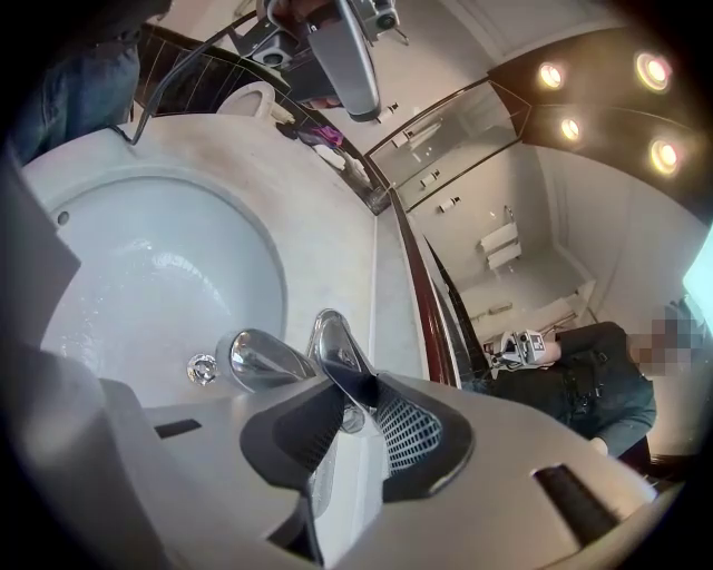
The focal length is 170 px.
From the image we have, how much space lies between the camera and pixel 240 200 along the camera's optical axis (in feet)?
0.714

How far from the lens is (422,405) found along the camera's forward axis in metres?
0.061

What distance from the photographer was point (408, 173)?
109.5cm

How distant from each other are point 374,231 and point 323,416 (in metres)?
0.648

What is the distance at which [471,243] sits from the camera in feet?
4.267

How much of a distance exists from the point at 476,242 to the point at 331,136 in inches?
54.71

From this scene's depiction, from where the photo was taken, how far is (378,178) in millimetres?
895

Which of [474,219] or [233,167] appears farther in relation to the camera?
[474,219]

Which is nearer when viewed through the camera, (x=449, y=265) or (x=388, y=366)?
(x=388, y=366)

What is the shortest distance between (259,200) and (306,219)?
0.105 metres

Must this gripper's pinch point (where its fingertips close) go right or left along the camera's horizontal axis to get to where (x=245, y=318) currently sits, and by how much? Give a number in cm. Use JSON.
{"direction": "left", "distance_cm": 11.8}

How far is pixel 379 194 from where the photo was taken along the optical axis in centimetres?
74.8

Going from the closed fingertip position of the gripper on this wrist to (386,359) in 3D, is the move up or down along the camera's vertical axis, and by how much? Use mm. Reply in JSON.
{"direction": "down", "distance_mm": 61}

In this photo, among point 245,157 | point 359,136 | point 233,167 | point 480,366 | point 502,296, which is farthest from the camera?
point 480,366

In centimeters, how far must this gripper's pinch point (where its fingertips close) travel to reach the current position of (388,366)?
16.1

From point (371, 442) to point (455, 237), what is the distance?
5.025 ft

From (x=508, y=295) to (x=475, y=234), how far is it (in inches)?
26.90

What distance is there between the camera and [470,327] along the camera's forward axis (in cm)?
144.3

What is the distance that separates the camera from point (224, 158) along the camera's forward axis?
0.215 meters

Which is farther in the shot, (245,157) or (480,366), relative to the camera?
(480,366)

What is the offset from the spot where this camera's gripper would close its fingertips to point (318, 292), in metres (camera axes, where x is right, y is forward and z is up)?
(-0.058, 0.158, 0.045)

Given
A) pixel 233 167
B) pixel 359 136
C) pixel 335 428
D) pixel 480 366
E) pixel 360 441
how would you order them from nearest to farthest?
1. pixel 335 428
2. pixel 360 441
3. pixel 233 167
4. pixel 359 136
5. pixel 480 366

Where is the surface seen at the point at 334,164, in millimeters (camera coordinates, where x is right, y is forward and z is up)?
(-108, 656, 555)

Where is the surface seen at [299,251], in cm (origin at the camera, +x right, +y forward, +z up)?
(-10.1, 27.3, 6.2)

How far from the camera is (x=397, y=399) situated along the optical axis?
7.6cm

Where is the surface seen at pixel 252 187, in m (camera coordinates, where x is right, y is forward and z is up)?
(-0.191, 0.247, 0.179)

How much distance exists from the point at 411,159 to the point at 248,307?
137.7 centimetres
